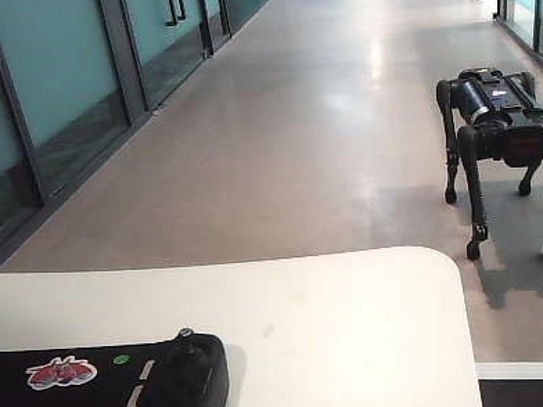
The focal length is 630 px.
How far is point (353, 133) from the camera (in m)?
2.962
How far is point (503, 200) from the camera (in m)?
2.215
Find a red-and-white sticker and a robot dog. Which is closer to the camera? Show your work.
Red-and-white sticker: at (64, 373), depth ≈ 43.1 cm
Robot dog: at (507, 128), depth ≈ 161.3 cm
Depths: 43.1 < 161.3
Closer to the camera: red-and-white sticker
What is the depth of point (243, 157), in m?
2.781
